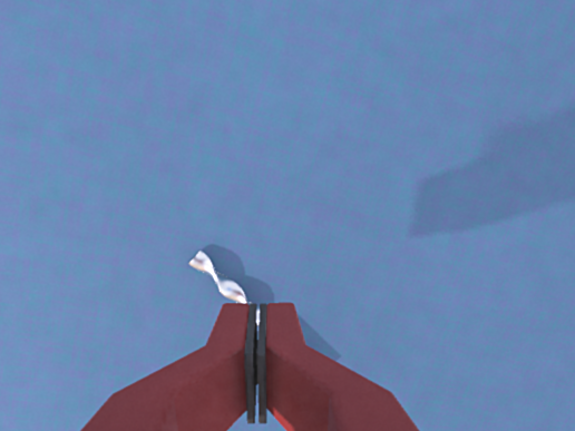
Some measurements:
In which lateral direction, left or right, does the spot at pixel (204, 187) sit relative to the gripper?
left
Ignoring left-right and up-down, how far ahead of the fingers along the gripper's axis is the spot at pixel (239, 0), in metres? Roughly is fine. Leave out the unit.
0.06
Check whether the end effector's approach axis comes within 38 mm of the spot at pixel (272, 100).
no
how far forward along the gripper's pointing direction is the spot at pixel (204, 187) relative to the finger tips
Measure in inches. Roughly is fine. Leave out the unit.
2
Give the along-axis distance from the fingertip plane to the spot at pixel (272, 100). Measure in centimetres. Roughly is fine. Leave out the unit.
6
